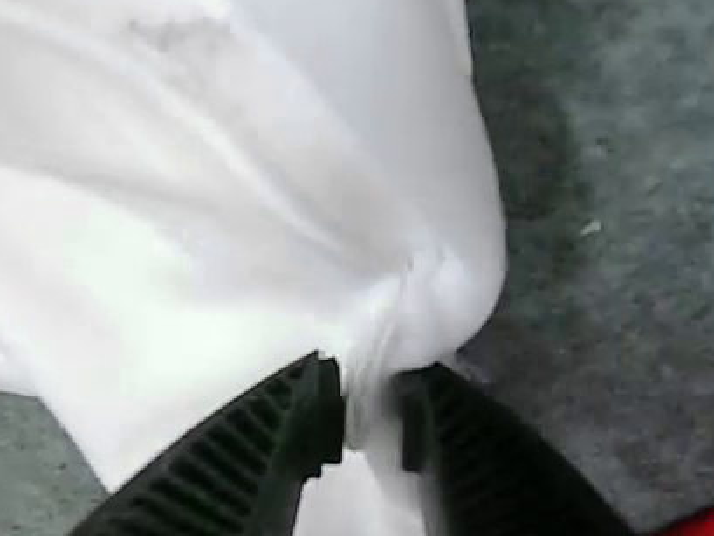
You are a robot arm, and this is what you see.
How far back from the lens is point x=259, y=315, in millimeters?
134
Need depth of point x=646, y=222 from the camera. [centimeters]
11.7
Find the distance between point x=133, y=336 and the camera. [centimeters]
14.1
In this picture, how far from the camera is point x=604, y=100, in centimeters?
10.7
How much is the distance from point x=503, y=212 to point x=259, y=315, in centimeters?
4.4
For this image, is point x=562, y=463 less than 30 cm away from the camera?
yes
